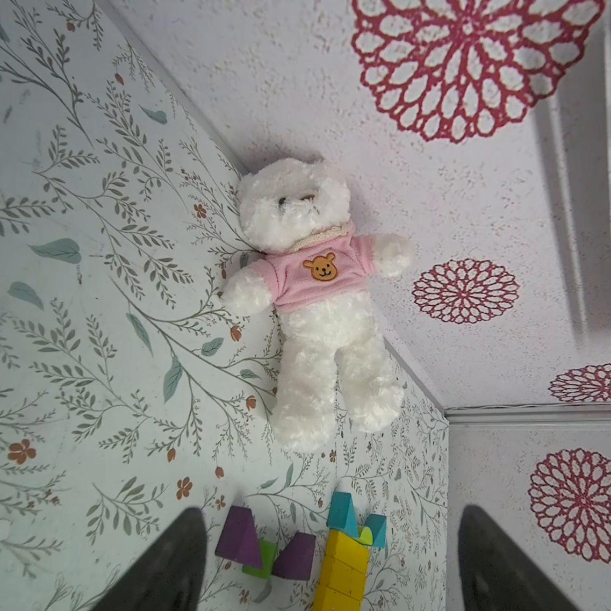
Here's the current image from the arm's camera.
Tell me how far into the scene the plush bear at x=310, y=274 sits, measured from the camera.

397 millimeters.

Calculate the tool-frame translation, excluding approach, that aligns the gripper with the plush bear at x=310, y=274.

31 millimeters to the left and 50 millimeters down.

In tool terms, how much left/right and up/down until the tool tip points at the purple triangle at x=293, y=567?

47 millimeters to the left and 302 millimeters down.

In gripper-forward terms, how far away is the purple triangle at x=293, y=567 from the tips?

166 millimeters.

